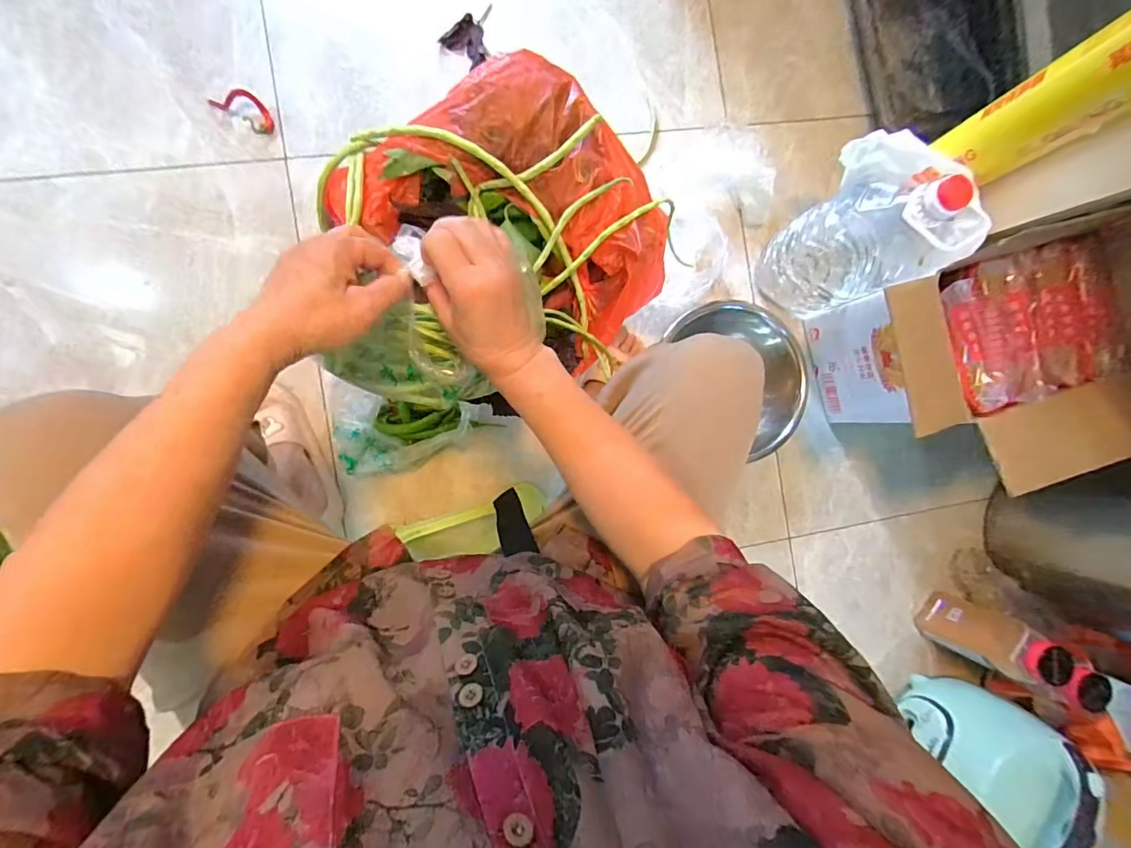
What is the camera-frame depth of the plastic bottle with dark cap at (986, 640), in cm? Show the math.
Edge pixels: (922, 606), (1071, 677)
Real span across the line of sight ≈ 29.2 cm
Span in the image = √((1071 − 922)² + (677 − 606)²) = 165 px
Focal length ≈ 470 px
Depth = focal length × real span ÷ span in the image = 470 × 29.2 ÷ 165 = 83.2 cm
